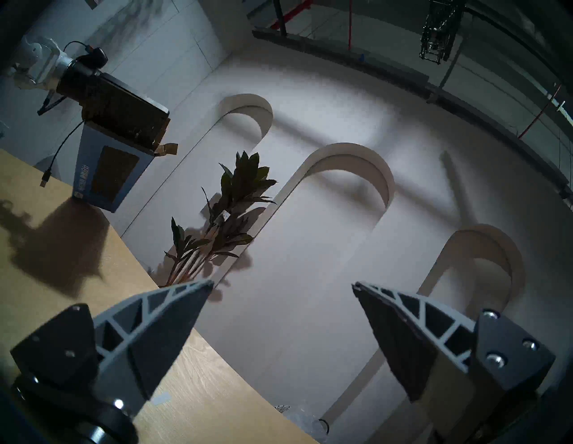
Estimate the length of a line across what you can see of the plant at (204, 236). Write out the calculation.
Real size ≈ 119.0 cm
Edge pixels: (167, 279), (267, 166)
Size in the image = √((267 - 167)² + (279 - 166)²) = 151 px
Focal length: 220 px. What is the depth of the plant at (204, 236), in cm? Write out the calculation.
Depth = focal length × real size / size in the image = 220 × 119.0 / 151 = 173.4 cm
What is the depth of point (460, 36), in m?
1.897
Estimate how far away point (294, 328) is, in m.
1.704
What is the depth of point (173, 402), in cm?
30.7
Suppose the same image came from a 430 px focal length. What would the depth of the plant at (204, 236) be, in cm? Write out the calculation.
Depth = focal length × real size / size in the image = 430 × 119.0 / 151 = 338.9 cm
